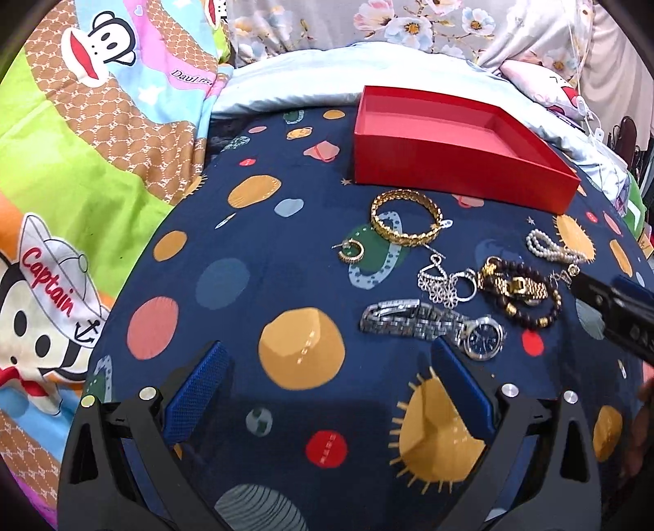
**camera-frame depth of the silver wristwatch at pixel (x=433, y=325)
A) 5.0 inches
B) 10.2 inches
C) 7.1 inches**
A

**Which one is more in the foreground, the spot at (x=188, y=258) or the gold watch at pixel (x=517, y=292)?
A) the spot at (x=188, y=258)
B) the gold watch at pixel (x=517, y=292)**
B

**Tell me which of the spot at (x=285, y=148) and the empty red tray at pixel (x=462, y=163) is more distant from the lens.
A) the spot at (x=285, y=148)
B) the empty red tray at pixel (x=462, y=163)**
A

